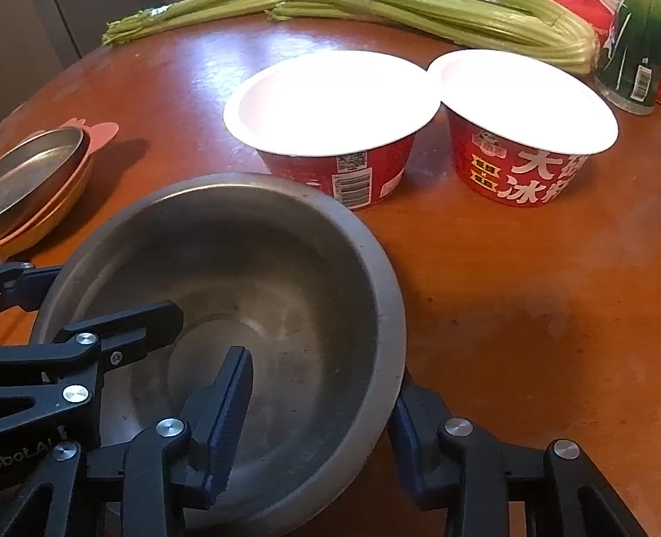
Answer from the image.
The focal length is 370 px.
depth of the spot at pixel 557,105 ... 182 millimeters
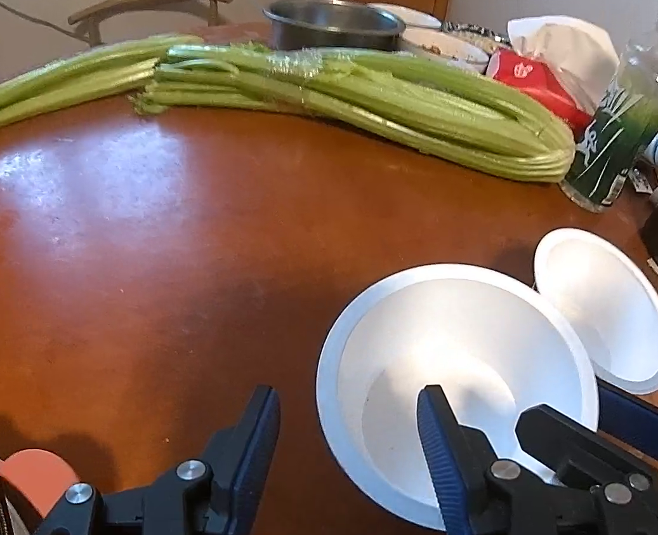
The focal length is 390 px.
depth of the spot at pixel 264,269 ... 224 millimeters
